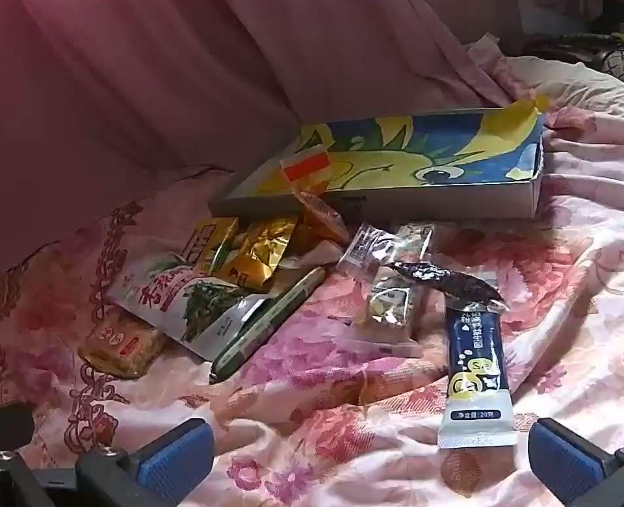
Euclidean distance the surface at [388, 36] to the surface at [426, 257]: 53.8 centimetres.
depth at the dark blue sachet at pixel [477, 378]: 27.8 centimetres.
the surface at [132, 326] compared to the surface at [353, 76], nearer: The surface at [132, 326].
